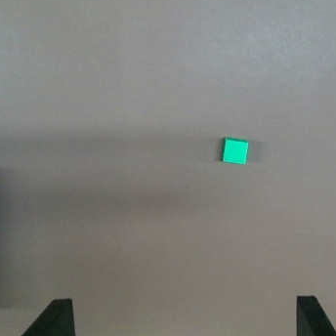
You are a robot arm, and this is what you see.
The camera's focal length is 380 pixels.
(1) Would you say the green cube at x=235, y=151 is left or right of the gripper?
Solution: To bring the tool in line with the green cube at x=235, y=151, nudge it right.
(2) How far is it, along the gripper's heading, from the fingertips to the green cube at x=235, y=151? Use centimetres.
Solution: Along where the gripper points, the separation between its tips and the green cube at x=235, y=151 is 42.6 cm.
